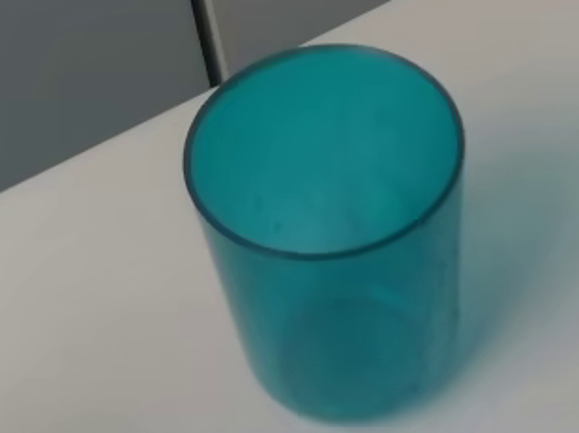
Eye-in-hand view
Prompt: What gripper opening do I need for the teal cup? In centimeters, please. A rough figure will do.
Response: ~6cm

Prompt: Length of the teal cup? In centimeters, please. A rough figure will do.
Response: ~10cm

